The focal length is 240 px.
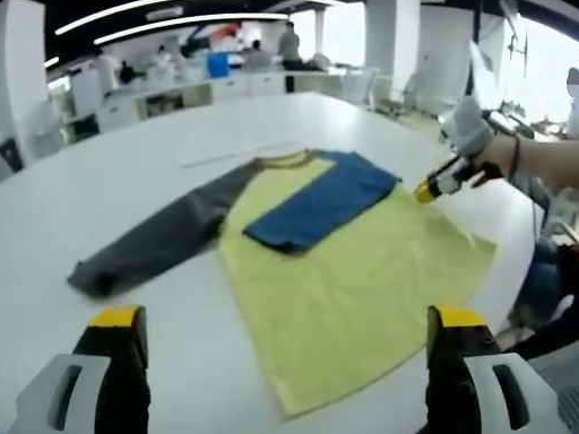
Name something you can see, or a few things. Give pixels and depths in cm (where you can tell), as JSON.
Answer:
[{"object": "yellow garment", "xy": [350, 281], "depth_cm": 25.9}, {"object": "wide round white table", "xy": [16, 271]}]

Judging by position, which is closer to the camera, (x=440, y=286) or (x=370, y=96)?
(x=440, y=286)

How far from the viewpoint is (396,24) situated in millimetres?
2825

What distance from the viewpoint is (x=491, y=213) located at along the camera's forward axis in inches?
14.13

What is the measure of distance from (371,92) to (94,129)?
322.3 centimetres

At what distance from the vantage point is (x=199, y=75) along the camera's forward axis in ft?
6.429

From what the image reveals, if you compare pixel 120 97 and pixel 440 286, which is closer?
pixel 440 286

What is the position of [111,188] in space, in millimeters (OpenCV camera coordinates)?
(-387, -59, 415)

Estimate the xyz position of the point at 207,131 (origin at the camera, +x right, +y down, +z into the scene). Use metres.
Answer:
(-0.246, -0.255, 0.661)

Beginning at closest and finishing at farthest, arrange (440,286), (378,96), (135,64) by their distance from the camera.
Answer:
(440,286), (378,96), (135,64)

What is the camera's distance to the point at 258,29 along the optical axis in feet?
15.152

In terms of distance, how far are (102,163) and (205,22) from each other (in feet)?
19.972

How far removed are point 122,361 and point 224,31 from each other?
6496mm

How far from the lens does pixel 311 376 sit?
0.579 feet

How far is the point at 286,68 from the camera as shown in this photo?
252.8 centimetres

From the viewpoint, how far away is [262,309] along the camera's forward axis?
0.233 meters

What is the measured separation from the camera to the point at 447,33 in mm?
2740

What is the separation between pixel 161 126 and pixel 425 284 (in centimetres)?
91.1
